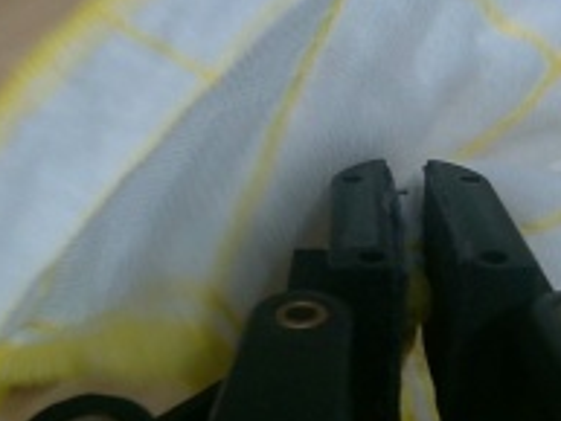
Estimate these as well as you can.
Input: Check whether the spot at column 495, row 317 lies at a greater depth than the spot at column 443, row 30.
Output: No.
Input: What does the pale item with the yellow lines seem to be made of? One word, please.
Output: Fabric
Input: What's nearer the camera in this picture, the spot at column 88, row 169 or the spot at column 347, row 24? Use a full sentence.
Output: When the spot at column 88, row 169 and the spot at column 347, row 24 are compared by distance to the camera, the closer is the spot at column 347, row 24.
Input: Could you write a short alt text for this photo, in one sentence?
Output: A black gripper reaches over a pale cloth with yellow lines and yellow edging.
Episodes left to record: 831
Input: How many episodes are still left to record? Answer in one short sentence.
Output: There are 831 episodes left to record.
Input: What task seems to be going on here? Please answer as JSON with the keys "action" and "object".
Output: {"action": "handling", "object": "cloth"}
